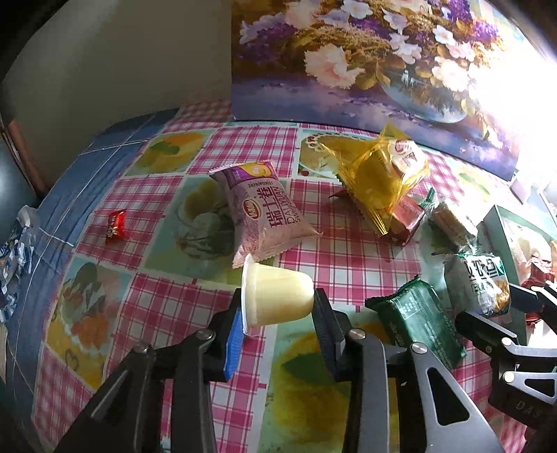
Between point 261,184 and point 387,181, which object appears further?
point 261,184

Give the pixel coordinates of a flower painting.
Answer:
(366, 63)

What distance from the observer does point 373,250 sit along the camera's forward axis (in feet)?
0.551

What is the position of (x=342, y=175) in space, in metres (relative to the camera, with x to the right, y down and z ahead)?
(0.046, -0.045, 0.142)

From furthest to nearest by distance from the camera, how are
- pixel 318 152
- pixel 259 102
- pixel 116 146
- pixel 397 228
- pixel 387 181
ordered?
1. pixel 116 146
2. pixel 259 102
3. pixel 318 152
4. pixel 397 228
5. pixel 387 181

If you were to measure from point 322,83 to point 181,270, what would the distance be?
1.011ft

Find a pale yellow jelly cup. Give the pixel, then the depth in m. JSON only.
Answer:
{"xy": [275, 296], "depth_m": 0.103}

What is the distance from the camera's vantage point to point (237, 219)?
5.92 inches

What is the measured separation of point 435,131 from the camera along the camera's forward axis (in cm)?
25.0

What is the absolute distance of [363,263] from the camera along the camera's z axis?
0.531 ft

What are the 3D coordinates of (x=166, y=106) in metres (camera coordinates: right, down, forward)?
(-0.266, -0.320, 0.390)

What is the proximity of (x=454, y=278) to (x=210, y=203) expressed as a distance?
8.89 inches

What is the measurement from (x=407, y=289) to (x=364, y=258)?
0.048 metres

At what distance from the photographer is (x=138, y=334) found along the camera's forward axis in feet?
0.425

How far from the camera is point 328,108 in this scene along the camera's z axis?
275 millimetres

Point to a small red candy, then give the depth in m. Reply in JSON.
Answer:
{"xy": [116, 223], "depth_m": 0.174}

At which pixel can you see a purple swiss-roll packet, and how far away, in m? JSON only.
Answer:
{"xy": [268, 216], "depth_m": 0.148}

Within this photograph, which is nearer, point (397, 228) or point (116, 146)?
point (397, 228)

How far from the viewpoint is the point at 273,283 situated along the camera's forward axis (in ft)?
0.346

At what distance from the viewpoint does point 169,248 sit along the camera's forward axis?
0.174m

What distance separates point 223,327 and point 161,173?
0.237 m
